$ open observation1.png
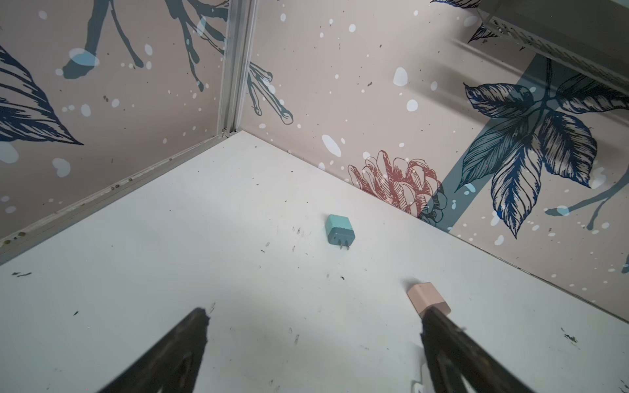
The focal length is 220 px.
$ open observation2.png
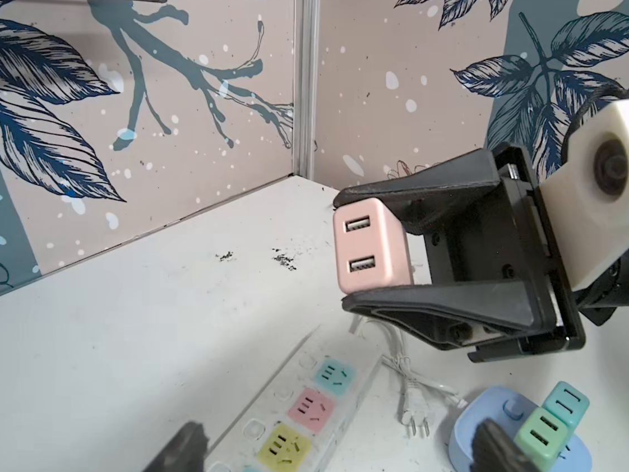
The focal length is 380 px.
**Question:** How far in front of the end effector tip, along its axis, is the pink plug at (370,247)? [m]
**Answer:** approximately 0.08m

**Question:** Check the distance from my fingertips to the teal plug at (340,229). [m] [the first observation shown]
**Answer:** approximately 0.28m

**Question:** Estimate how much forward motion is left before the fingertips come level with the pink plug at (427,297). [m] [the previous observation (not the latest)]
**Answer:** approximately 0.16m

